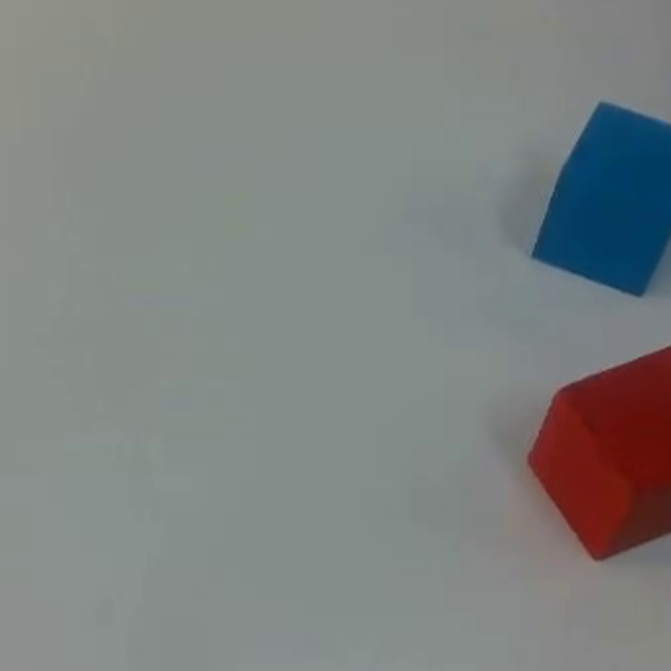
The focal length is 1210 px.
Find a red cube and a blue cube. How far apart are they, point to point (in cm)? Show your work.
Red cube: pixel (638, 450), depth ≈ 41.1 cm
Blue cube: pixel (622, 194), depth ≈ 48.3 cm
Offset in the image plane ≈ 10.4 cm
Depth offset = 48.3 − 41.1 = 7.2 cm
Total distance = √(offset in the image plane² + depth offset²) = √(10.4² + 7.2²) = 12.6 cm
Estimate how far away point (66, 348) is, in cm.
50.3
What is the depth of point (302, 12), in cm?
62.2
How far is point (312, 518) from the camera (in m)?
0.457
